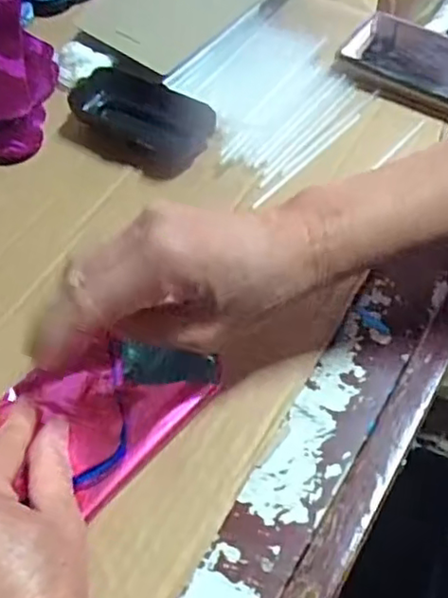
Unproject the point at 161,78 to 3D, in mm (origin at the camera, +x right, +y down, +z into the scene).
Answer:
(-49, -172, 489)

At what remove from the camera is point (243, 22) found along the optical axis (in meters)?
0.520

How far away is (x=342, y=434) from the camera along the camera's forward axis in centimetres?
35.1

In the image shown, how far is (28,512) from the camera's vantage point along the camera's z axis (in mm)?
281

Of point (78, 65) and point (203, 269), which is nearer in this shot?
point (203, 269)

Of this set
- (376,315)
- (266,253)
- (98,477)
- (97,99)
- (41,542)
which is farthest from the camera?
(97,99)

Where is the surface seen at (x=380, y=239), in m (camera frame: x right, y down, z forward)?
(0.078, -0.030, 0.313)

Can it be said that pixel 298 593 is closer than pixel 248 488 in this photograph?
Yes

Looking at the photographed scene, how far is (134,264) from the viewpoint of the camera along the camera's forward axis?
28.2 cm

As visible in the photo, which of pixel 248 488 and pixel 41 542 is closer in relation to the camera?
pixel 41 542

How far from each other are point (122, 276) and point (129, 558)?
13.8cm

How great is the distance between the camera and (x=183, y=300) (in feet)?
1.011

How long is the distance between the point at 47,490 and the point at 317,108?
0.334 meters

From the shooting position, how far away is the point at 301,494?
333mm

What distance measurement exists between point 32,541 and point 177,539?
7.7cm

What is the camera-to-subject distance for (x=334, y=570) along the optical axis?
0.298 metres

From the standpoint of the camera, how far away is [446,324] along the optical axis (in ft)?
1.229

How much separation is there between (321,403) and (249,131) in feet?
0.681

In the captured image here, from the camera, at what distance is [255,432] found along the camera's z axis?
1.149 feet

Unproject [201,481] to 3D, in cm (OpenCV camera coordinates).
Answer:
(-1.2, 9.6, 33.6)

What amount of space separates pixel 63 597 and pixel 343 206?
0.216 m

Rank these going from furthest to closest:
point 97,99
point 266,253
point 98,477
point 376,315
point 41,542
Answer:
point 97,99, point 376,315, point 98,477, point 266,253, point 41,542

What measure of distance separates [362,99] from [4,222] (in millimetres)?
285
